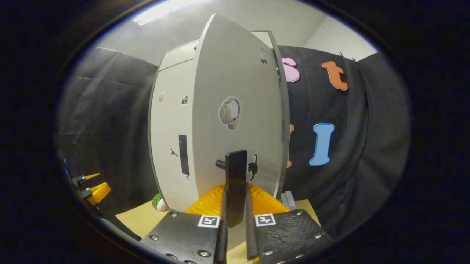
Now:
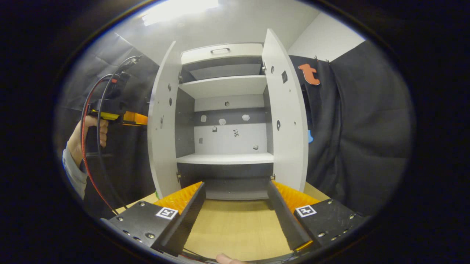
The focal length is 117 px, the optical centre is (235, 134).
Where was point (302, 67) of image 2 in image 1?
[326, 65]
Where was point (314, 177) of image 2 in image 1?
[320, 199]
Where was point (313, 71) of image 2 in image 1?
[340, 71]
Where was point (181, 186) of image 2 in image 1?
hidden
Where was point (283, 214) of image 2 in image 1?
on the gripper
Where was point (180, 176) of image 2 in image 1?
hidden
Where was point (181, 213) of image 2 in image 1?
on the gripper
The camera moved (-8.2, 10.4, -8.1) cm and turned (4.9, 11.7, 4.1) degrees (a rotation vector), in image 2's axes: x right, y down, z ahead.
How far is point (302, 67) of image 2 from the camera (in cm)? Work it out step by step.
Same point in image 1: (326, 65)
Lens distortion: too large to triangulate
Depth ~ 52.5 cm
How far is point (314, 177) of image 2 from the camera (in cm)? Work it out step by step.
Same point in image 1: (320, 199)
Lens distortion: too large to triangulate
Depth ~ 53.7 cm
